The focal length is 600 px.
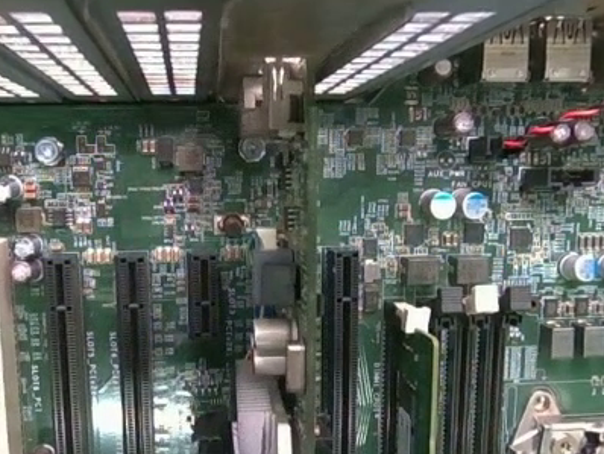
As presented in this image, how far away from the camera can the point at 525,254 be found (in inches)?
7.64

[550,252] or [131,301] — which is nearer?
[131,301]

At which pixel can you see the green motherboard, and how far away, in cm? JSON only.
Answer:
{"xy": [160, 175], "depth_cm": 17.2}

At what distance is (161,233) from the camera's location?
173 millimetres

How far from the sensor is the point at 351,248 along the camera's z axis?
0.591 feet

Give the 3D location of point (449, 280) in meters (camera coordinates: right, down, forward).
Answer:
(0.045, 0.016, 0.189)

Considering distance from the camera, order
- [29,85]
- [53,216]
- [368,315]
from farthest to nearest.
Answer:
[368,315] → [53,216] → [29,85]

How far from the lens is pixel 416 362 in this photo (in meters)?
0.168

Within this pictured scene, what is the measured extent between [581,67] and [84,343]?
16.1cm

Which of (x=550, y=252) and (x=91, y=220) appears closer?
(x=91, y=220)

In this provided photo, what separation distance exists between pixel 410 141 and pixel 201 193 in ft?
0.210

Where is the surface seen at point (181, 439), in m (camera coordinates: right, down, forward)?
(-0.037, 0.065, 0.178)

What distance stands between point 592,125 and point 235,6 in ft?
0.493

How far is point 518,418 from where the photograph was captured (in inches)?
7.81

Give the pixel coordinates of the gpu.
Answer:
(283, 342)

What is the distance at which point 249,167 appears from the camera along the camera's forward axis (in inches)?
6.96

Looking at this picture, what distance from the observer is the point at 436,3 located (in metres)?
0.082

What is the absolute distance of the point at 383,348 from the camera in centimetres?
18.9

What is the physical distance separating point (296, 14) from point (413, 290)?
4.76 inches
